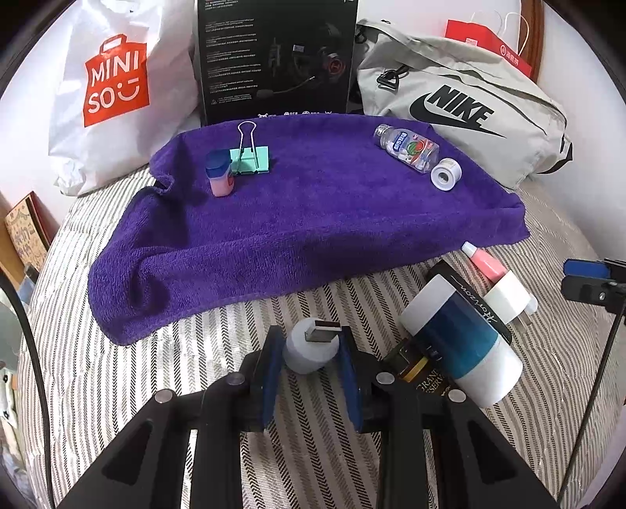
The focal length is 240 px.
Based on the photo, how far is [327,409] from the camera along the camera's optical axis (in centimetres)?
10.4

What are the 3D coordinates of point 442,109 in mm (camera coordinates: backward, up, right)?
(-241, 227, 186)

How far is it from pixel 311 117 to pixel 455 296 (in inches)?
9.98

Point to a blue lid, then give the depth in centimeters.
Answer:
(220, 173), 16.9 centimeters

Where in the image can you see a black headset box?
(274, 59)

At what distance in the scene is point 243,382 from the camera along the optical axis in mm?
75

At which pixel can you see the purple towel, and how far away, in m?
(313, 219), 0.175 m

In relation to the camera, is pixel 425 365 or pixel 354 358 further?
pixel 425 365

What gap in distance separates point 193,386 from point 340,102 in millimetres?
383

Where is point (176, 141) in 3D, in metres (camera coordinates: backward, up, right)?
(-0.205, 0.143, -0.146)

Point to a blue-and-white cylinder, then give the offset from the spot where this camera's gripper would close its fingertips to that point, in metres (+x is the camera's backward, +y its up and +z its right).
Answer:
(458, 337), offset (0.033, 0.003, 0.072)

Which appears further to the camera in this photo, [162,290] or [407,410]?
[162,290]

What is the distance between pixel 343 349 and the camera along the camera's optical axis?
3.81 inches

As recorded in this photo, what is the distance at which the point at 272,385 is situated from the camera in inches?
3.15

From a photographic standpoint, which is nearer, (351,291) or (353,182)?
(351,291)

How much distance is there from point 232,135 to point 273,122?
0.049 m

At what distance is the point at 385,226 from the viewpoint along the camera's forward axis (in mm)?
129

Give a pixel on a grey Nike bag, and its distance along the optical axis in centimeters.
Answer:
[462,106], 22.2 centimeters

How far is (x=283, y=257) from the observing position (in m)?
0.123

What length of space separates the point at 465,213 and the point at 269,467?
0.197 metres

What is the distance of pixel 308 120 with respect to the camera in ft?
0.814

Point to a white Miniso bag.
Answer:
(113, 90)

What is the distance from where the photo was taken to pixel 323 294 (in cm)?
14.4
